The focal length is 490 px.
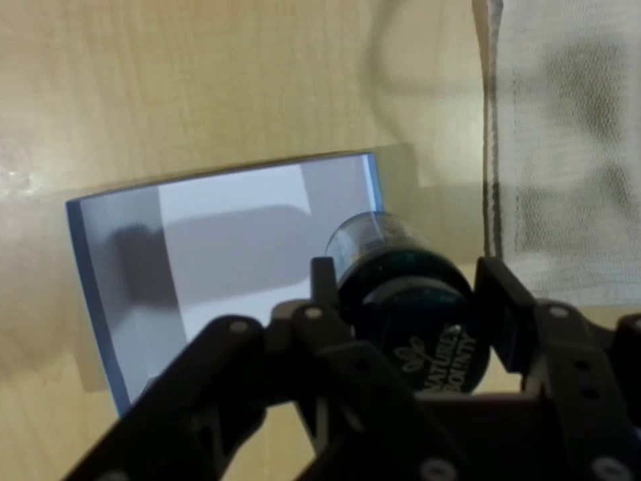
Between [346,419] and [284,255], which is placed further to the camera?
[284,255]

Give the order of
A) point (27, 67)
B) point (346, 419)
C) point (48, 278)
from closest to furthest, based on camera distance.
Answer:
point (346, 419) → point (27, 67) → point (48, 278)

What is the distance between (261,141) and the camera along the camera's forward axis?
0.29 m

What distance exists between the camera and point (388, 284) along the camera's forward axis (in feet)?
0.49

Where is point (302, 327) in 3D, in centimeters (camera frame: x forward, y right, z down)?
(11.9, -0.4, 2.1)

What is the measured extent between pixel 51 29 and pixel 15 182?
0.09 meters

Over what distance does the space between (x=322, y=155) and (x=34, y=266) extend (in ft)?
0.61

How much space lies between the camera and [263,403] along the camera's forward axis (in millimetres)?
118

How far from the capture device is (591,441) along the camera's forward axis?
74 millimetres

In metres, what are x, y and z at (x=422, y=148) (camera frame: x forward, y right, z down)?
(0.306, 0.063, -0.057)

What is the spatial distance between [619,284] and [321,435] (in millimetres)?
300

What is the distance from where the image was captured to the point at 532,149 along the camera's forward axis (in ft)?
1.01

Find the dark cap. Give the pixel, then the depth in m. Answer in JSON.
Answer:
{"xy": [416, 341], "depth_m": 0.141}

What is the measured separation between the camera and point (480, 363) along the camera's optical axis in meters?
0.14

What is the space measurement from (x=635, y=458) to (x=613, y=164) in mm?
292

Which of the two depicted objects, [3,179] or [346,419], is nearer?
[346,419]

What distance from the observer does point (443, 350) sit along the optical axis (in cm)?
14.1

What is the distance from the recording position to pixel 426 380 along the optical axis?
0.14 meters
